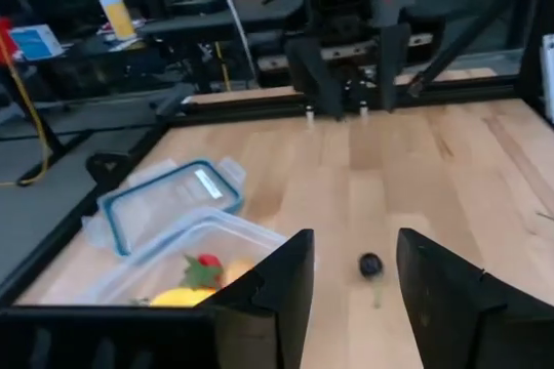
The left-right offset of the lemon at (180, 297) with respect to the end effector is 5.6 inches to the left.
For the fingertips to be even with the lemon at (180, 297), the arm must advance 6.2 inches.
The up/down offset of the lemon at (180, 297) from the tool axis, in the end effector's frame, is 5.7 inches down.
